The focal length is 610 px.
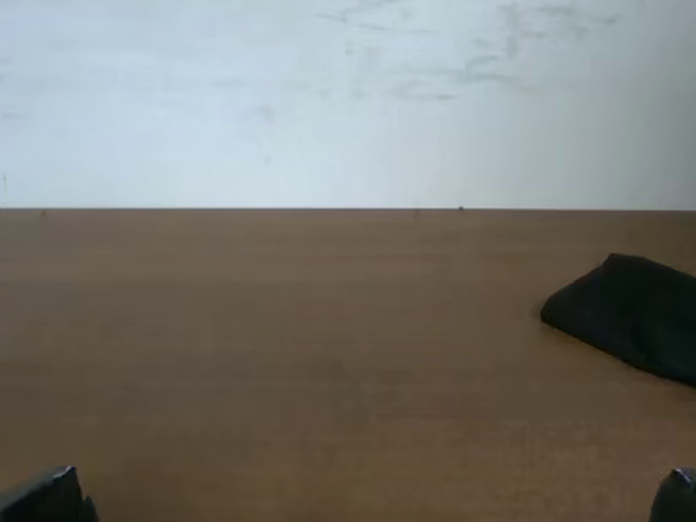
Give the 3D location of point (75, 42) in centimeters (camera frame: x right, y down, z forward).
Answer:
(-24.4, -19.6, 55.8)

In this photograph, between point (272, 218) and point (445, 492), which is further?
point (272, 218)

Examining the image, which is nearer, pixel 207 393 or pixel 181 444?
pixel 181 444

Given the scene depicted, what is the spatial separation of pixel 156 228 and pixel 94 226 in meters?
0.061

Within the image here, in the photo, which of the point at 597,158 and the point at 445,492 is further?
the point at 597,158

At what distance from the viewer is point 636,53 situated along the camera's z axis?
56.0cm

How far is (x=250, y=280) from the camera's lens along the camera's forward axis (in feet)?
1.642

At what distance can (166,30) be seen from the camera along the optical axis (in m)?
0.553

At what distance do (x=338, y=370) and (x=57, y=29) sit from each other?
406 millimetres

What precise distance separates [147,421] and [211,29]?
14.14 inches

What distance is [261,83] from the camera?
57.4cm

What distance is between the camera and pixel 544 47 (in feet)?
1.831

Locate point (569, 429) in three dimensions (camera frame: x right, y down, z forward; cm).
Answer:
(12.8, 9.7, 34.5)

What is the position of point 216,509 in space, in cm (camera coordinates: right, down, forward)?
(-6.5, 12.3, 29.9)

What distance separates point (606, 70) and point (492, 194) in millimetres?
157

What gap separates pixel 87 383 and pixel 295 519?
6.84 inches

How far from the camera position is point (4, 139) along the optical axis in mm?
600

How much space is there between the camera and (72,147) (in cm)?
60.3

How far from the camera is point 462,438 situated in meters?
0.340

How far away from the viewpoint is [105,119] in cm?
59.0

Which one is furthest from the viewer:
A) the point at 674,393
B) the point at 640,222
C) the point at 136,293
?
the point at 640,222

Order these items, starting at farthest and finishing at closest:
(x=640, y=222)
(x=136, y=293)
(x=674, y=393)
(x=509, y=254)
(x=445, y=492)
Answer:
(x=640, y=222) → (x=509, y=254) → (x=136, y=293) → (x=674, y=393) → (x=445, y=492)

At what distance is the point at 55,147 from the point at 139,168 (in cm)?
8.1
